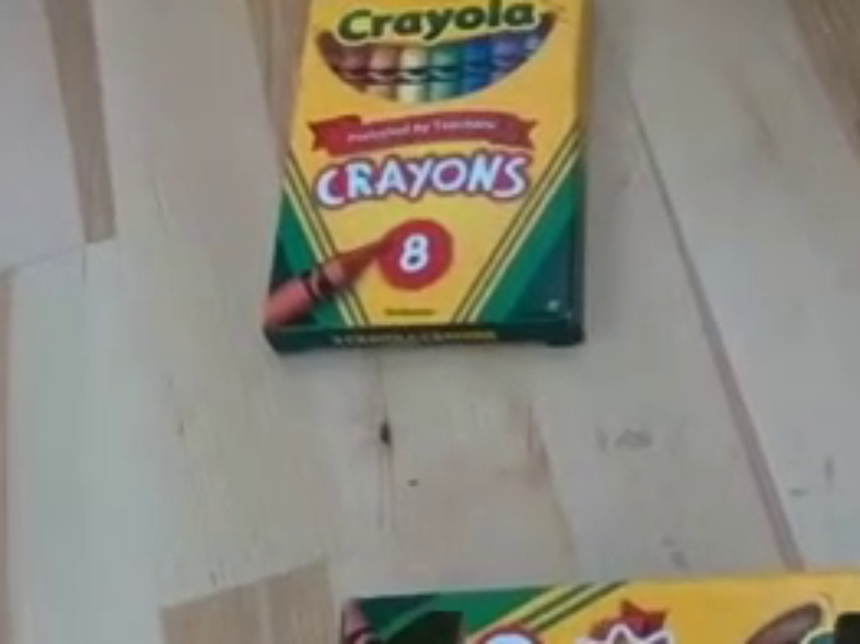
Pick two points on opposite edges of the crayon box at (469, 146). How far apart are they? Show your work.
Physical size: about 7.1 cm
Edges: (290, 143), (582, 149)
Apparent size = sqrt((582 - 290)^2 + (149 - 143)^2) = 292 px
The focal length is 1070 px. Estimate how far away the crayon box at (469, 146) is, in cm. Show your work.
Depth = focal length * physical size / apparent size = 1070 * 7.1 / 292 = 26.0 cm
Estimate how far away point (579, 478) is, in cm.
22.7
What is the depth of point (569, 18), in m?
0.258
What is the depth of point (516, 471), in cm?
23.0
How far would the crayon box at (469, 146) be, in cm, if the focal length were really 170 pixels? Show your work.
Depth = focal length * physical size / apparent size = 170 * 7.1 / 292 = 4.1 cm
